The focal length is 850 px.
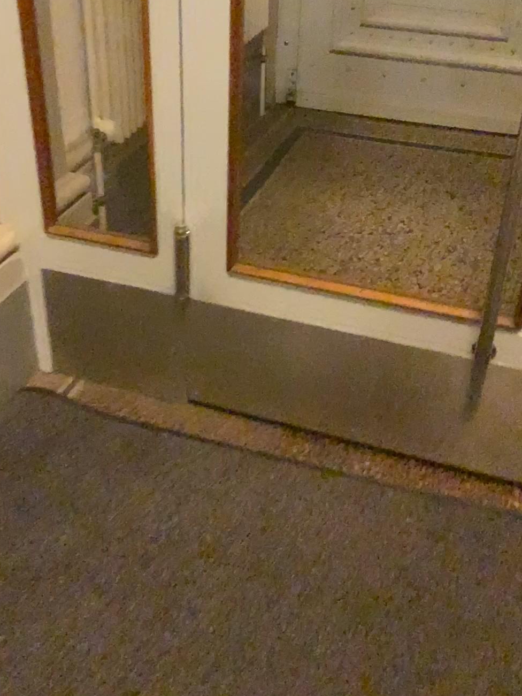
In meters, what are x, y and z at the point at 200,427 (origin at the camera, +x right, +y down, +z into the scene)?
(-0.15, 0.19, 2.09)

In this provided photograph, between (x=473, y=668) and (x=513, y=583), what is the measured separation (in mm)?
228

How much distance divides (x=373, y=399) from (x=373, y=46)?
93.2 inches

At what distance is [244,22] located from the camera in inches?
141

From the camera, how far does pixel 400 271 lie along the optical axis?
2814 millimetres

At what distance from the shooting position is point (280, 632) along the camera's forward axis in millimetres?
1632

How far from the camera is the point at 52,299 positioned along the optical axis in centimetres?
210

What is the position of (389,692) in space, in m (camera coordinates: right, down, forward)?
(0.22, 0.59, 1.54)

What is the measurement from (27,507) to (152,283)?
56 centimetres

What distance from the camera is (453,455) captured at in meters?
1.94

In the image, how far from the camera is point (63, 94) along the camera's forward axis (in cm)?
236

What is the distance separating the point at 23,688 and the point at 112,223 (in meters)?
1.60

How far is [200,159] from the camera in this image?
1744mm

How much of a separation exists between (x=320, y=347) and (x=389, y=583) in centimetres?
50

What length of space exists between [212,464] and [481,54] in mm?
2467

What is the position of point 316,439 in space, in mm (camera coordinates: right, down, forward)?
(130, 213, 2033)

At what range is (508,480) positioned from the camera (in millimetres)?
1926

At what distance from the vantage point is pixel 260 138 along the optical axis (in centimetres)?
370

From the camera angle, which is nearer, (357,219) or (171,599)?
(171,599)
